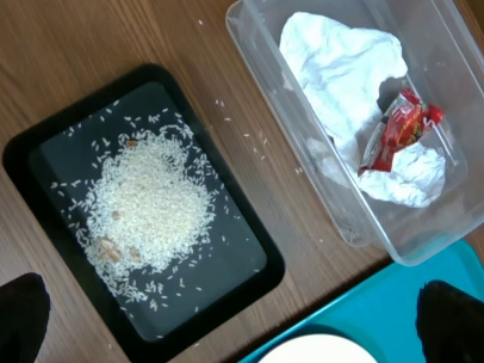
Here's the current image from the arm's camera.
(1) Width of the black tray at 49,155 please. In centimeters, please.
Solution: 20.0 centimeters
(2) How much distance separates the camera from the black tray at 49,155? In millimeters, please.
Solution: 408 millimeters
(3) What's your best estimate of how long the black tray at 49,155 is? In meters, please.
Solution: 0.290 meters
